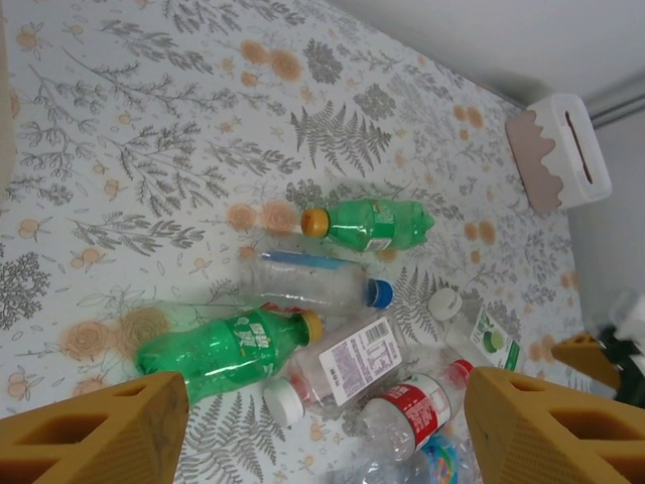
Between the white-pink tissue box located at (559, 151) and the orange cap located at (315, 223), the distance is 0.478m.
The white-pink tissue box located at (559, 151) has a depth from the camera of 0.637m.
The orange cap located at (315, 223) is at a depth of 0.398m.
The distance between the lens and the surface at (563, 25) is 0.635m.
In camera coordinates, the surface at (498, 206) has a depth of 0.647m.
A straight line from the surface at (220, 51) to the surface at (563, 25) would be 0.562m long.
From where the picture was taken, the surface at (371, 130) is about 0.528m away.
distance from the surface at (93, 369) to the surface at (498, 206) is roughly 0.602m
